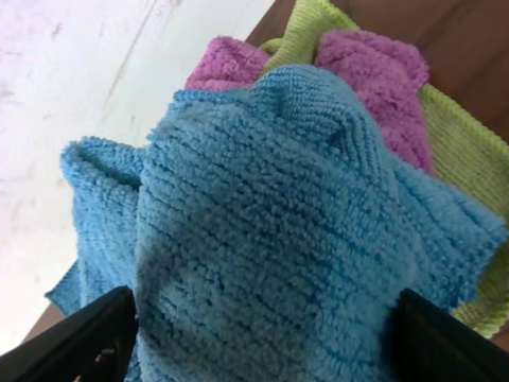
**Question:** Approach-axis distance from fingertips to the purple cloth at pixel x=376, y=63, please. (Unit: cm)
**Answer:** roughly 7.2 centimetres

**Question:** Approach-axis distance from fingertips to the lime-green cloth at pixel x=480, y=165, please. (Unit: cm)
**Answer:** roughly 4.3 centimetres

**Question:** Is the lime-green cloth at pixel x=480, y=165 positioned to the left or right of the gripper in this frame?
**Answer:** right

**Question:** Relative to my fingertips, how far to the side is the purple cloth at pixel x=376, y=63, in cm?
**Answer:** 4.6 centimetres to the right

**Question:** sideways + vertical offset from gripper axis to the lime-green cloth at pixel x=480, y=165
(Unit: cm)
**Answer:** 7.8 centimetres to the right, then 2.9 centimetres up

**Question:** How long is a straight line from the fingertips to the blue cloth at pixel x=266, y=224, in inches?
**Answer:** roughly 1.1 inches

